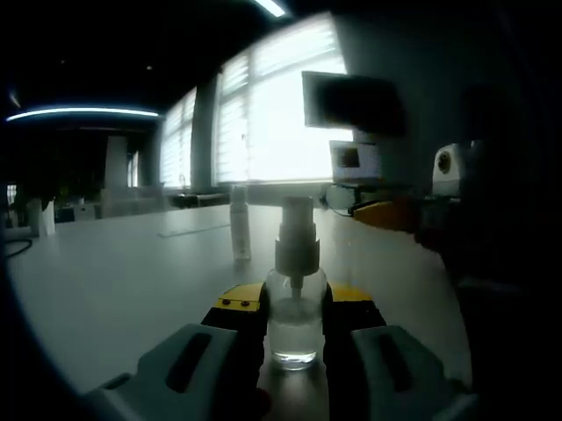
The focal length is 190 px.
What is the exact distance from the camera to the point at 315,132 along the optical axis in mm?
1407

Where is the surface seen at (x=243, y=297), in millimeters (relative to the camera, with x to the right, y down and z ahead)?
(-19, 48, 87)

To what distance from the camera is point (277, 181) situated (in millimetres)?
1668

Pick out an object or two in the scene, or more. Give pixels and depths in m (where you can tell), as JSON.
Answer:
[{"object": "white bench", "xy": [132, 263], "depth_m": 0.235}, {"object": "clear pump bottle", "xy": [294, 303]}, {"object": "windows", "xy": [263, 123]}]

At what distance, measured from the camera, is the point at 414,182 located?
2.709 ft

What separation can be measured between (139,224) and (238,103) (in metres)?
1.847

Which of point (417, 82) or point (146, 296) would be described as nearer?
point (146, 296)

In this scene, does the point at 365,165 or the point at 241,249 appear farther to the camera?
the point at 365,165

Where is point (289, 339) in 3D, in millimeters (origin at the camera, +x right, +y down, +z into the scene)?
(5, 77, 85)

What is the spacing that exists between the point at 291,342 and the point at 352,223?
0.515 m

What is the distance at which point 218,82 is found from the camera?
215.4cm

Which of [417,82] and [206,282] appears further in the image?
[417,82]

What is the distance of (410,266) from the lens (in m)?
0.209

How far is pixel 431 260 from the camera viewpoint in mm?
211

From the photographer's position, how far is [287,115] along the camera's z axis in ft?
5.065

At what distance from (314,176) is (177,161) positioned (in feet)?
8.502

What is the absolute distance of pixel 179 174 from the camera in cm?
287.2

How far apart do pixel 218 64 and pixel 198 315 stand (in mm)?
3151
